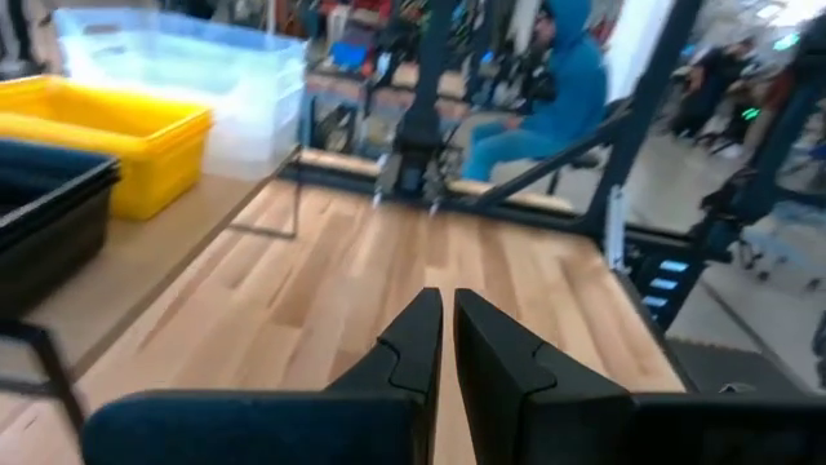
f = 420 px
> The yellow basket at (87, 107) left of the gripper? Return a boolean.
true
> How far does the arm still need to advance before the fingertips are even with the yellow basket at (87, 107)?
about 0.298m
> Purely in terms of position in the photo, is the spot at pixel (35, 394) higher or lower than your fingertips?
lower
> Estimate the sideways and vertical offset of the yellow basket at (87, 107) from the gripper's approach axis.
left 0.312m / up 0.037m
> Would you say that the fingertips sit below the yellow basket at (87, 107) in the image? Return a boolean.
true
